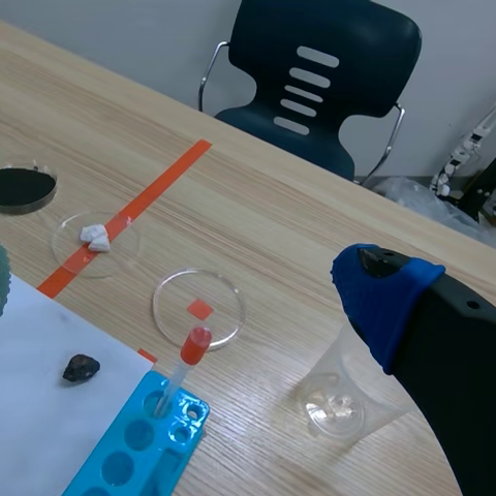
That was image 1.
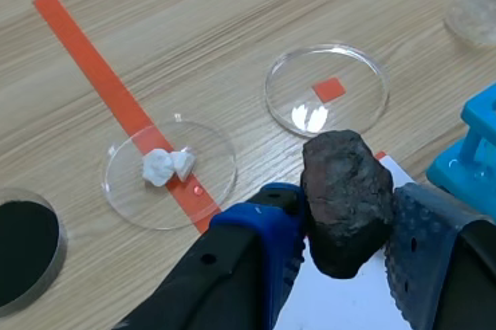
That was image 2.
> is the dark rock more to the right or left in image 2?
Right
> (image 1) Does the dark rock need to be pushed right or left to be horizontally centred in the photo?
Right
